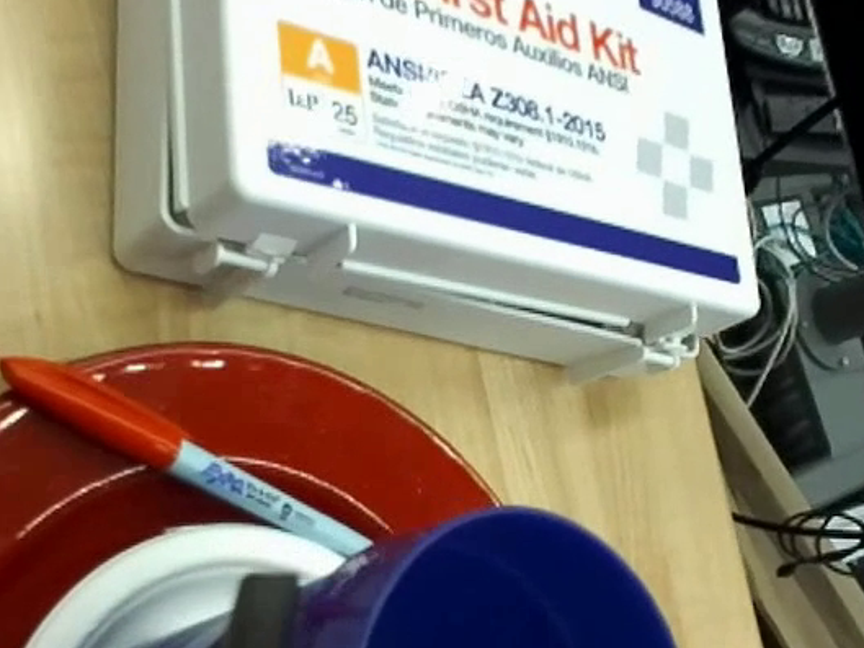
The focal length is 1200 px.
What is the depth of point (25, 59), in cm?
35.6
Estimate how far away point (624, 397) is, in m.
0.488
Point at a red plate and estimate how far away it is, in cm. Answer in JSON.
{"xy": [15, 506], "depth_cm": 30.9}
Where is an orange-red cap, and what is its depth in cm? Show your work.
Location: (66, 392)
Edge pixels: (0, 360), (178, 453)
Apparent size = √((178 - 0)² + (453 - 360)²) = 201 px
Real size ≈ 5.2 cm
Distance from the camera = focal length × real size / apparent size = 1200 × 5.2 / 201 = 31.0 cm
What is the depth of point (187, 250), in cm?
34.0
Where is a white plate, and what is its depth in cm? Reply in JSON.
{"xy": [160, 588], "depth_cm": 33.1}
